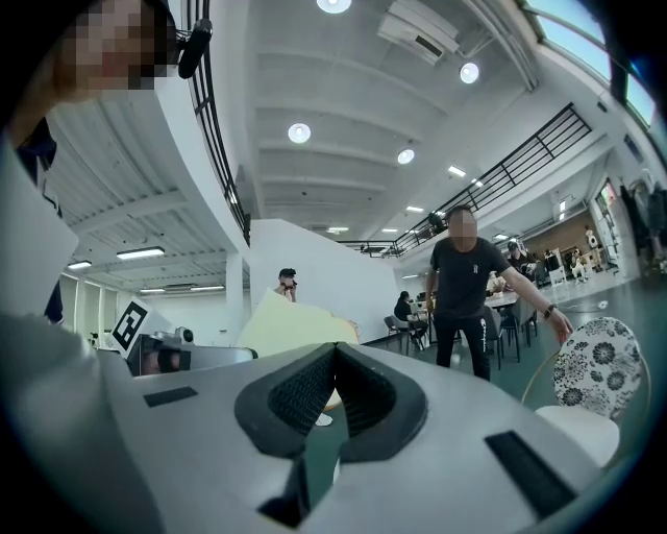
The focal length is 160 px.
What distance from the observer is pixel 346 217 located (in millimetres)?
6802

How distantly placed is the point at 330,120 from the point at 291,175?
2356mm

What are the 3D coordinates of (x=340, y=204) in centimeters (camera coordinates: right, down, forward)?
(33.6, -275.7, 681.1)

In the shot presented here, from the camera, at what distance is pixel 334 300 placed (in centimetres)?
386.0

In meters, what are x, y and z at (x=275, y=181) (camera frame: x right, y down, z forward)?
(-2.140, -3.160, 5.319)

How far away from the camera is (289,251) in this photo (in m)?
4.065

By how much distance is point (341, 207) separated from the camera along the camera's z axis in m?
6.817

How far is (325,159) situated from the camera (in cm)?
481.6

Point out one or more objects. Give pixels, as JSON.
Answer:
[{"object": "bread", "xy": [286, 326]}]

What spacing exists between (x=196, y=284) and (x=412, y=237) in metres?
8.703

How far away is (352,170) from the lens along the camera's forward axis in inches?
213.74

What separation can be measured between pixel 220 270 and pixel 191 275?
1425 mm

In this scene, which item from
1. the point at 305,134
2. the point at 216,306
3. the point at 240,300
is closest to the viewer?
the point at 240,300

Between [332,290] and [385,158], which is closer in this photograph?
[332,290]

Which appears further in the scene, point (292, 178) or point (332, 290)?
point (292, 178)

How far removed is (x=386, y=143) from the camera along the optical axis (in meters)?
4.465

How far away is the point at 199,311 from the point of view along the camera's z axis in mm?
4684

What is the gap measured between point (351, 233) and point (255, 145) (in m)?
4.924
